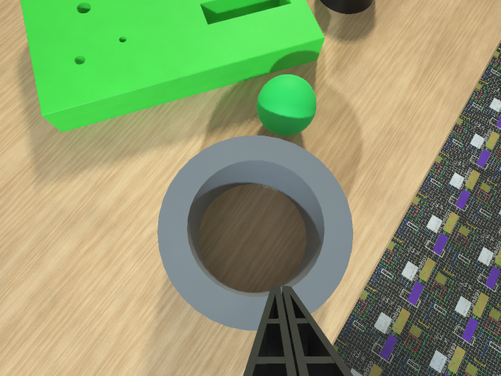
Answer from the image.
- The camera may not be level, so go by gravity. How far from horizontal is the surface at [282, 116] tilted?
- 52°
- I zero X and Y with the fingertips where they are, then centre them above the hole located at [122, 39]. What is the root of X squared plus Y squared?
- 8.2 in
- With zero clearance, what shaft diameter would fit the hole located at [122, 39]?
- 0.2 in
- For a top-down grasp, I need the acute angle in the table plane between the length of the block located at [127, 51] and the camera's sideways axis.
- 19°
